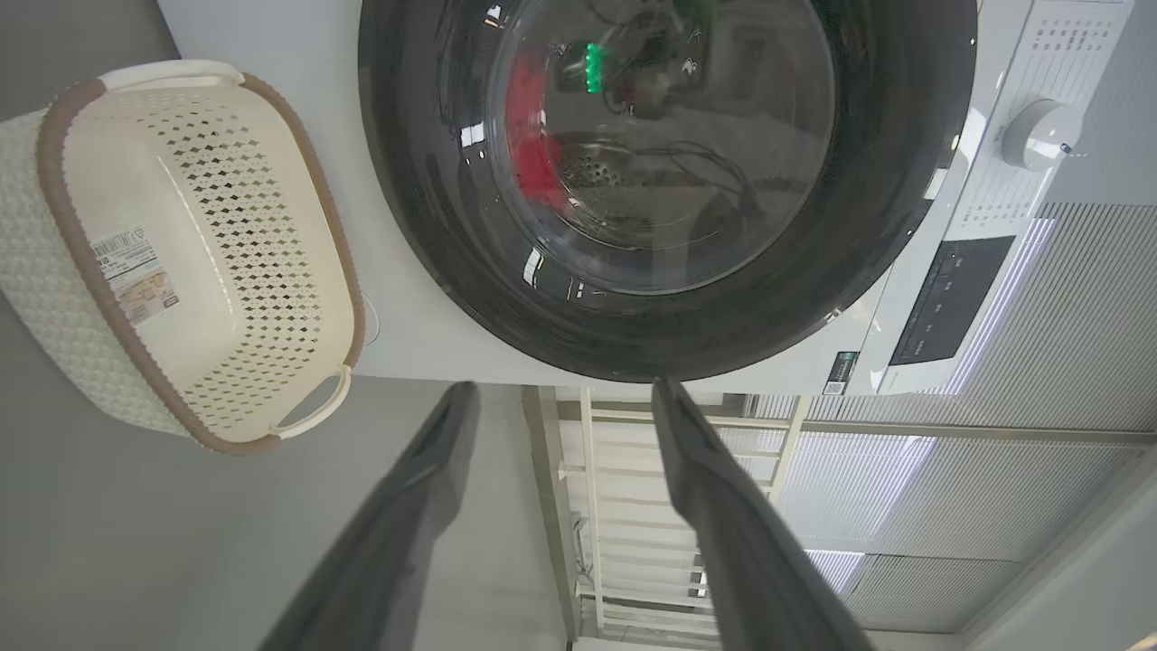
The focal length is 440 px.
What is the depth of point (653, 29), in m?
0.40
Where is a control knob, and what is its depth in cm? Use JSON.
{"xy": [1039, 135], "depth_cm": 34.8}
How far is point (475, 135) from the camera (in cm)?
41.6
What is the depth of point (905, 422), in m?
1.78
